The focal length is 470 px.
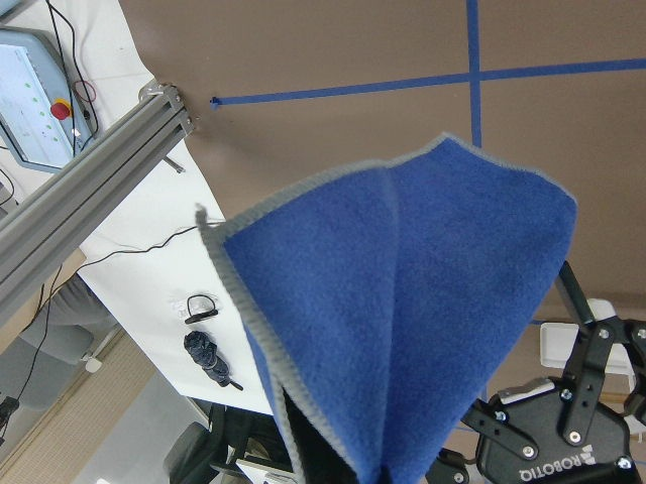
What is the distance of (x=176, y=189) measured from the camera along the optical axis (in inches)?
36.22

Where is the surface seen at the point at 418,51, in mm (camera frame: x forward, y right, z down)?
(484, 98, -196)

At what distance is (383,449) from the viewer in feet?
0.52

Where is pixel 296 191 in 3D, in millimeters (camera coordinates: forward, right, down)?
(188, -11, -20)

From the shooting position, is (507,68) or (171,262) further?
(171,262)

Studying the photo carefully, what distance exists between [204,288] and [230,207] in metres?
0.46

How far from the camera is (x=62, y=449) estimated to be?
2.40 metres

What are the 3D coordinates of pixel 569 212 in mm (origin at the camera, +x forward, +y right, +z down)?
(259, 136, -16)

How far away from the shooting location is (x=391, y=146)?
575 mm

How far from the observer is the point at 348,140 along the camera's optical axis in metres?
0.59

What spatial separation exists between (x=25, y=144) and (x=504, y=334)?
1011 mm

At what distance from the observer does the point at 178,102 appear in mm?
611

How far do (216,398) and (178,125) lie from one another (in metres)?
1.25

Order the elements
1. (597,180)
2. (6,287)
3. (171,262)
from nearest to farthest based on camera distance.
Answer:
(6,287), (597,180), (171,262)

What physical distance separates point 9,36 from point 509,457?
2.908 feet

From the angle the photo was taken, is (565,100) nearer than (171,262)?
Yes

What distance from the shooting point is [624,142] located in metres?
0.48

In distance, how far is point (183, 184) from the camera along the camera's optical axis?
0.90m

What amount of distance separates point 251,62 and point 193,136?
16.1 cm

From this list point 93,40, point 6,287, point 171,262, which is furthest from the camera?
point 171,262

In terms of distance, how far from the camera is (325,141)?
600 millimetres

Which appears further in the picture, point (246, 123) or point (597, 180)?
point (246, 123)

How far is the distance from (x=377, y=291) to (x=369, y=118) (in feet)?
1.35
